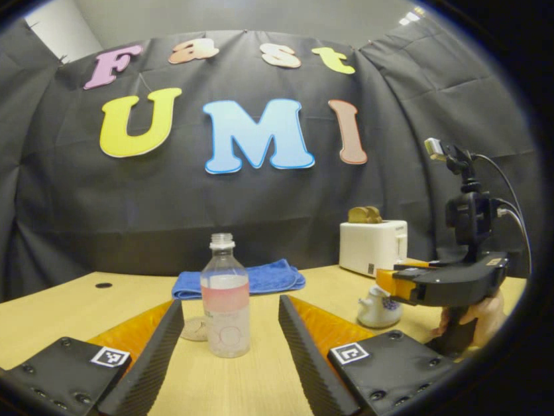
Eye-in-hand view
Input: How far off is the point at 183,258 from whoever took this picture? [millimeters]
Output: 610
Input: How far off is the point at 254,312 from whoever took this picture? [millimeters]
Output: 396
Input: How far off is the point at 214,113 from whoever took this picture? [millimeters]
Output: 666
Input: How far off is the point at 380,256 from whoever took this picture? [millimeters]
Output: 546
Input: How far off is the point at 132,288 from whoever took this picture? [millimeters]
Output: 457
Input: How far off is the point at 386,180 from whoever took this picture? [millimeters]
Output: 849
